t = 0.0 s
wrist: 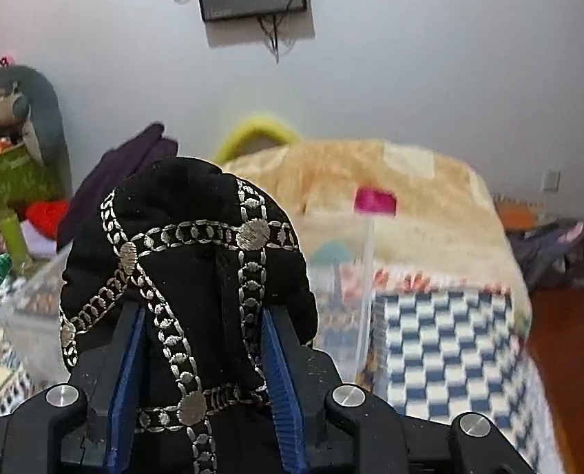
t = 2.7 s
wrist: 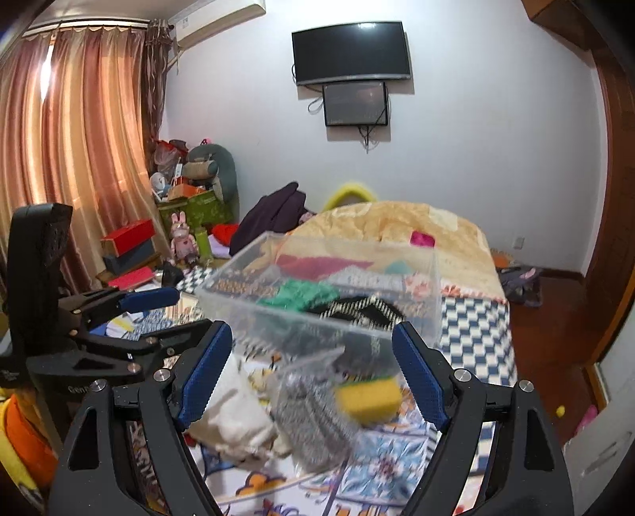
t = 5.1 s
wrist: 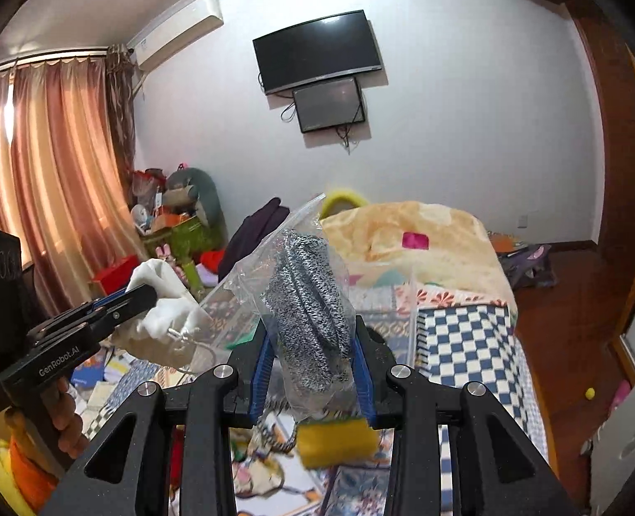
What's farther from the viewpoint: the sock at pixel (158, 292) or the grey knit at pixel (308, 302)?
The sock, by depth.
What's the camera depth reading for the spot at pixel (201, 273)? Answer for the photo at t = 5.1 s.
I'd say 118.4 cm.
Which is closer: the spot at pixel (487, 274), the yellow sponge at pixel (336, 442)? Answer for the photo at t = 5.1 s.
It's the yellow sponge at pixel (336, 442).
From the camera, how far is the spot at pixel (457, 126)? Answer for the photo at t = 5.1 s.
About 123.4 cm.
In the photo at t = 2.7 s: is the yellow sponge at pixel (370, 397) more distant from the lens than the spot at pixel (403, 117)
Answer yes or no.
no
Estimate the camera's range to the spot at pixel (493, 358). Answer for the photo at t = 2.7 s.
Estimated at 20.4 cm.
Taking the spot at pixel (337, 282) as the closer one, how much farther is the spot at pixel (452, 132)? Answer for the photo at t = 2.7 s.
Something like 81.4 cm.
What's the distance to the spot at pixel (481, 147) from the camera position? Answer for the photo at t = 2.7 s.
115.0 cm, roughly.
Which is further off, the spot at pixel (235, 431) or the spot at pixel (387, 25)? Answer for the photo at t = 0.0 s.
The spot at pixel (387, 25), I'd say.
